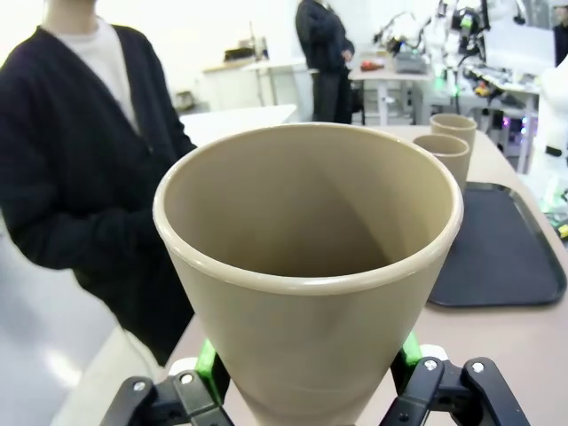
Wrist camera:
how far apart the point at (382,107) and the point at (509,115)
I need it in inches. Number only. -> 53.3
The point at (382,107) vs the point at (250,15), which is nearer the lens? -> point at (382,107)
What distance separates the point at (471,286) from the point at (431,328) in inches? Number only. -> 3.9
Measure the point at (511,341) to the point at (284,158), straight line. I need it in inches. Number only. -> 15.2
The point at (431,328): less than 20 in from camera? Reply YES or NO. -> YES
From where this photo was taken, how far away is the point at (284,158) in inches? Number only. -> 4.4
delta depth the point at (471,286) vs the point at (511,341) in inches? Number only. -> 3.4
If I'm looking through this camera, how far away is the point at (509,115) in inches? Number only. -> 92.3
